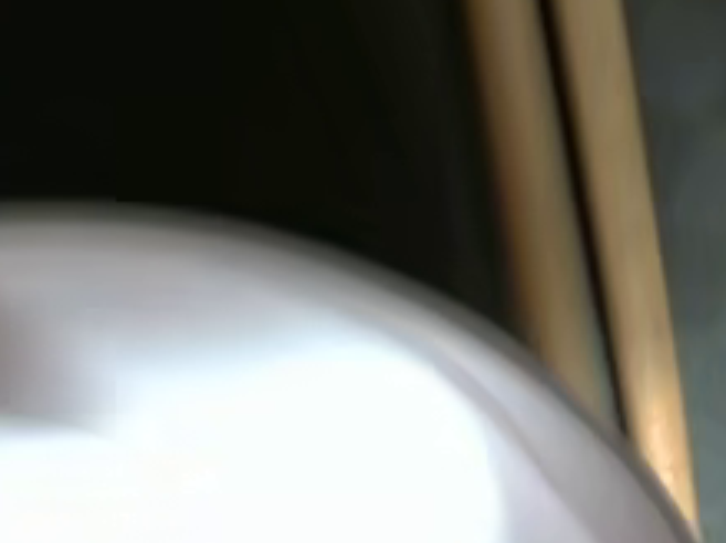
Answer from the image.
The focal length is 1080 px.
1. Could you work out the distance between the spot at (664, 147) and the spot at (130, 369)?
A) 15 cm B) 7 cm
B) 7 cm
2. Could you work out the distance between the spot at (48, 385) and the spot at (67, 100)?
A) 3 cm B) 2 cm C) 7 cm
A) 3 cm
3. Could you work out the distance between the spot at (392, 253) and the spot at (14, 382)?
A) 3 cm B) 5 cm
B) 5 cm
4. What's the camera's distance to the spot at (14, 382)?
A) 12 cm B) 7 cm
A) 12 cm
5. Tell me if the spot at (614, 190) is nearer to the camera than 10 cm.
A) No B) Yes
A) No
